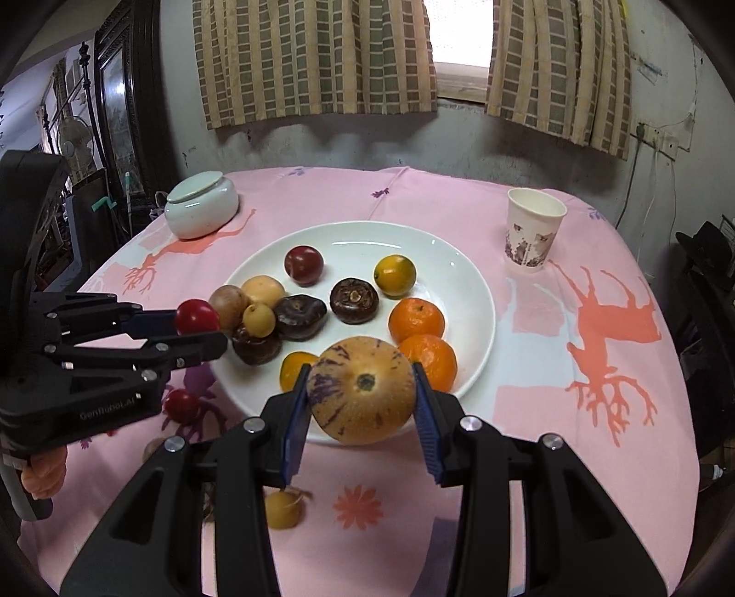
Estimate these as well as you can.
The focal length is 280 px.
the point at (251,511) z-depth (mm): 42
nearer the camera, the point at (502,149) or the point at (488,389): point at (488,389)
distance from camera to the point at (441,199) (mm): 412
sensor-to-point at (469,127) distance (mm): 737
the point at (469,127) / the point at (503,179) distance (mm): 215
